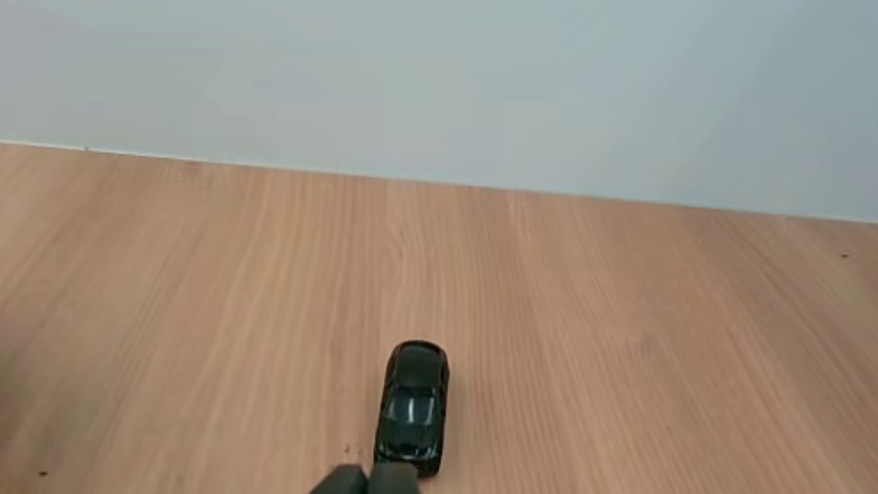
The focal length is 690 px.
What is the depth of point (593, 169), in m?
0.488
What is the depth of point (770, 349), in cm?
37.5
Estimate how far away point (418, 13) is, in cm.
41.6
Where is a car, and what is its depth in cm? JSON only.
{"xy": [416, 379], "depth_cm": 28.8}
